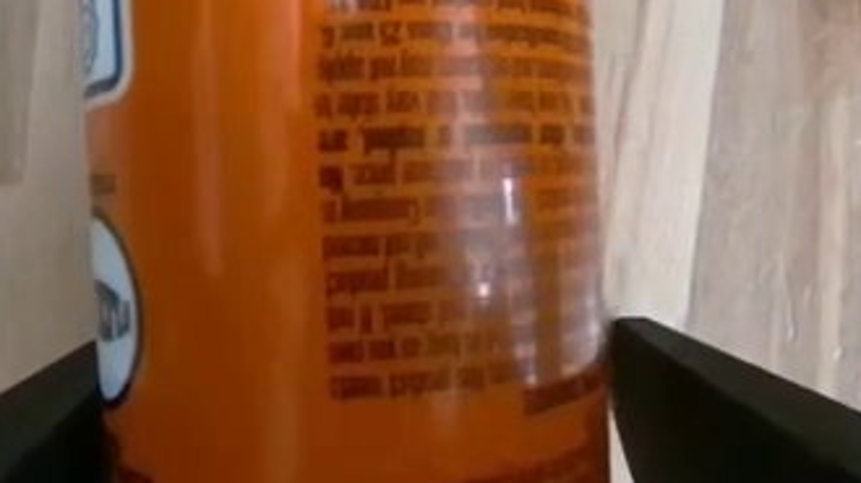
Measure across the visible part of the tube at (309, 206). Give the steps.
Real size ≈ 4.9 cm
Edges: (92, 216), (595, 195)
Size in pixels = sqrt((595 - 92)^2 + (216 - 195)^2) = 503 px
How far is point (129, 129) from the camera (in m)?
0.08
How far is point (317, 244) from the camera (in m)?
0.07
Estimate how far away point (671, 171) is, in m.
0.12
